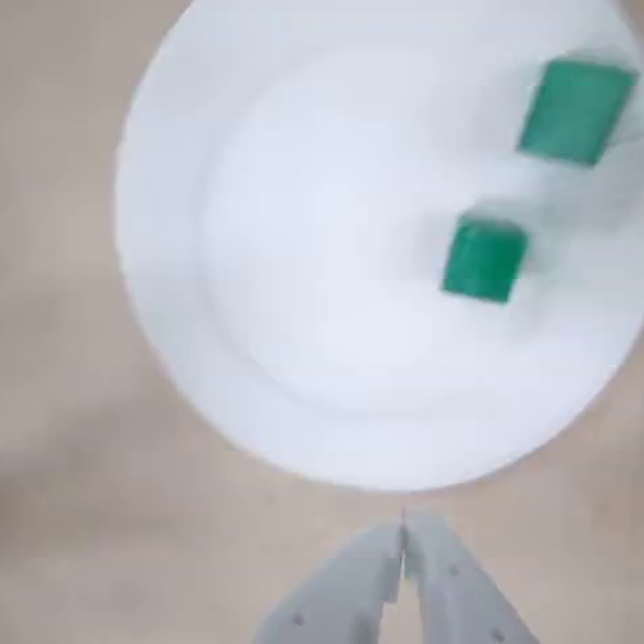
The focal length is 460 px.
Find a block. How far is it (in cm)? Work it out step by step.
Pixel: (483, 260)
Opposite edges: (477, 299), (493, 221)
Apparent span = √((493 − 477)² + (299 − 221)²) = 80 px
Actual span ≈ 2.5 cm
Depth = focal length × actual span / apparent span = 460 × 2.5 / 80 = 14.4 cm
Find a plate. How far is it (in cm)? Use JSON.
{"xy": [298, 267], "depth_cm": 17.6}
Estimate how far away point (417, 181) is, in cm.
15.9
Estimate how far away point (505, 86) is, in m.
0.146
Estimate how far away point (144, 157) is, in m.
0.173
